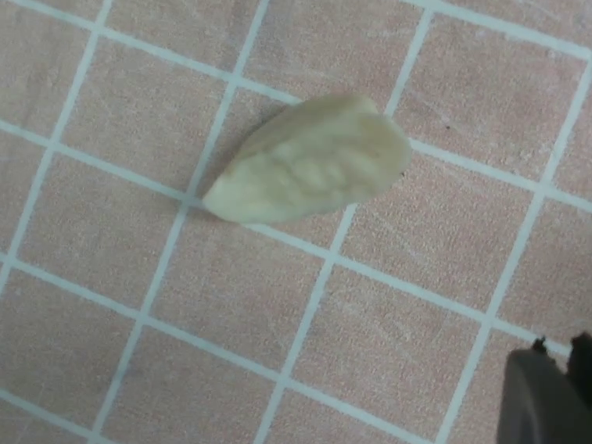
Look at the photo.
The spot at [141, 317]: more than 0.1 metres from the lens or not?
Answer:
yes
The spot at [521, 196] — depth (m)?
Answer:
0.202
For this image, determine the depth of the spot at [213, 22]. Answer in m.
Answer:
0.220
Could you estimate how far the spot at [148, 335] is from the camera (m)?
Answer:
0.217
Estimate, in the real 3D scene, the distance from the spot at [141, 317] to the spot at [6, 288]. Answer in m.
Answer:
0.046
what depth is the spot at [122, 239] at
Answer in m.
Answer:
0.220
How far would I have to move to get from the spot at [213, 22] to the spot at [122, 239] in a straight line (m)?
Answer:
0.073
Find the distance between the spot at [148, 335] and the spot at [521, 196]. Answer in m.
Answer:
0.118
